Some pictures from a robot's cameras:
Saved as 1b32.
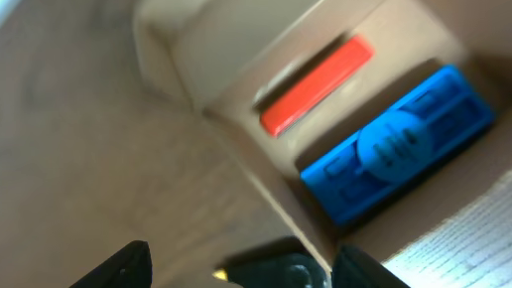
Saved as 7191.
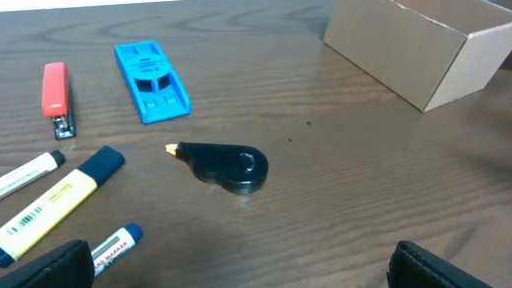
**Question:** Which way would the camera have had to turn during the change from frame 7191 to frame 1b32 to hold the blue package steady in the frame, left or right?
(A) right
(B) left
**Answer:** (A)

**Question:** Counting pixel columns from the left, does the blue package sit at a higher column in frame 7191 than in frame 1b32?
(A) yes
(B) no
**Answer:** (B)

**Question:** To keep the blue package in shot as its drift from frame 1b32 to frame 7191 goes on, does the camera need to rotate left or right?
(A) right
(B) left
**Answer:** (B)

